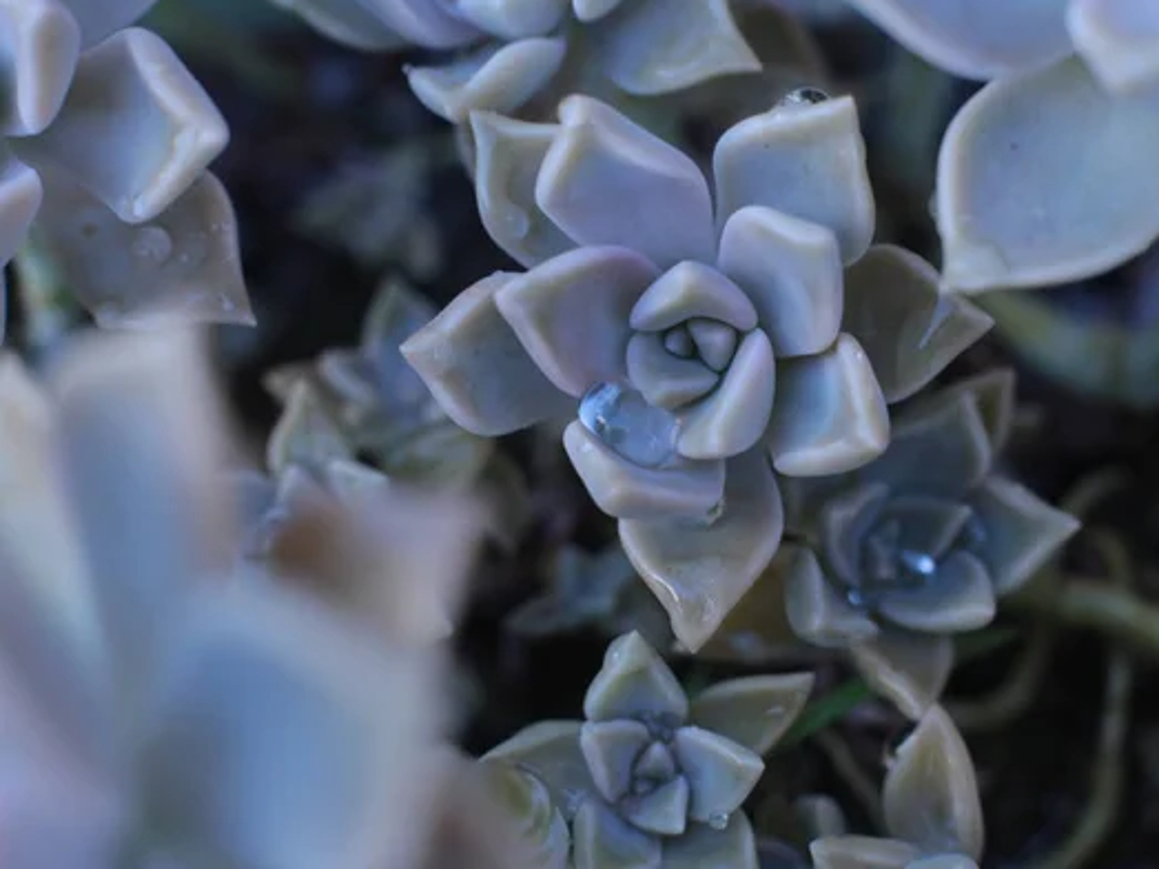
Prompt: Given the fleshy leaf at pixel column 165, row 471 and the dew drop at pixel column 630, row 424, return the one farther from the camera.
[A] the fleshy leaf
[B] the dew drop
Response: [B]

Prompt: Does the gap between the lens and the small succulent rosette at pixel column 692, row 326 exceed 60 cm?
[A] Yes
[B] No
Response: [B]

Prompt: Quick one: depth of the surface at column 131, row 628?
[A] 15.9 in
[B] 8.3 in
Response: [B]

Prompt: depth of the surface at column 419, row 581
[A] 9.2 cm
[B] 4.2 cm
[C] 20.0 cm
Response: [C]

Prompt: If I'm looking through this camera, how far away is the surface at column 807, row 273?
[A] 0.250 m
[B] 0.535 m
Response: [A]

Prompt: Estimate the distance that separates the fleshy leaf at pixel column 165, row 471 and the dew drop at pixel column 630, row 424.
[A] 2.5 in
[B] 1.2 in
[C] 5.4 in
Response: [A]

